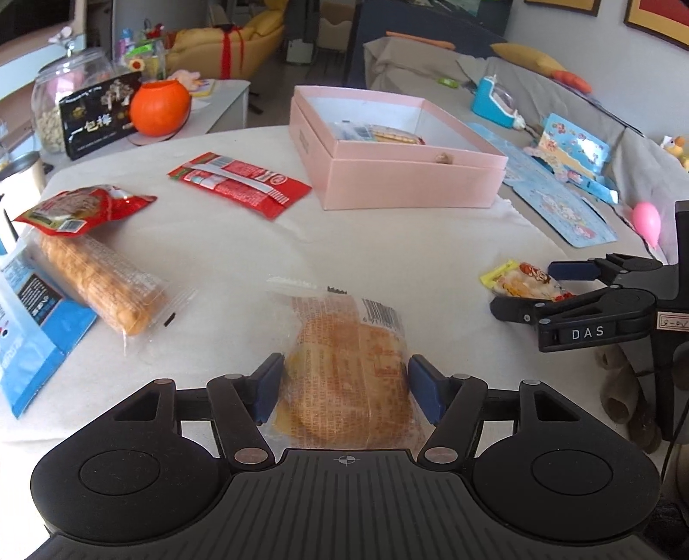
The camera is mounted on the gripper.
<question>How far is the flat red packet seen at 241,183 away from the orange pumpkin seen at 159,108 (centimetres)? No need to be exact.</question>
<answer>52 centimeters</answer>
<question>Figure out the depth difference between the orange pumpkin seen at 159,108 and the closer spot at 492,282
Measure in centimetres. No need to be exact.</question>
<answer>31 centimeters</answer>
<question>What distance is the long cake packet seen at 103,284 from the camera at (centimetres)? No need to be exact.</question>
<answer>15 centimeters</answer>
<question>what is distance between the red pouch seen at 82,209 and the long cake packet seen at 103,284
Measure in centimetres. No need to be exact.</question>
<answer>9 centimeters</answer>
<question>Figure out the depth difference between the spot at 378,39 and the closer spot at 383,203
Measure in centimetres. No need to be exact.</question>
<answer>125 centimeters</answer>
<question>what is distance of the flat red packet seen at 241,183 to the camera
Measure in centimetres. No need to be exact.</question>
<answer>28 centimeters</answer>
<question>depth of the spot at 88,196 relative to the spot at 539,330, how much more
Measure in centimetres. No need to be exact.</question>
<answer>3 centimeters</answer>
